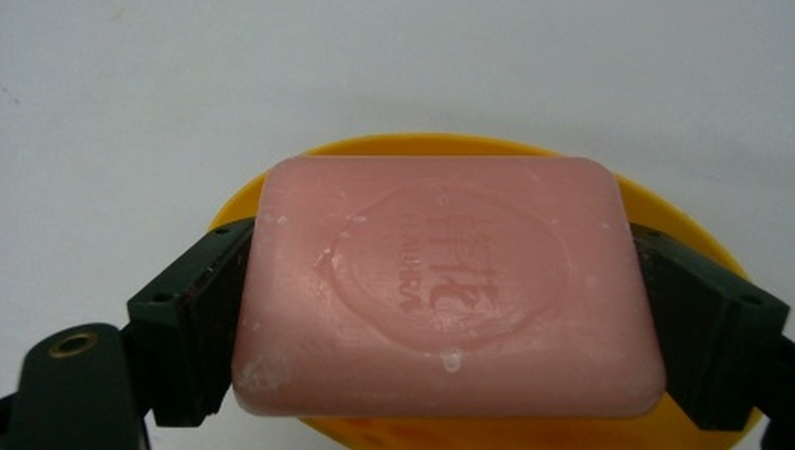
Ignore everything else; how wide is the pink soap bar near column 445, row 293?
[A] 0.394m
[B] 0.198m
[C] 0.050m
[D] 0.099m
C
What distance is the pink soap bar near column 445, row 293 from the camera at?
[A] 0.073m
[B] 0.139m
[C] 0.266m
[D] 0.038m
A
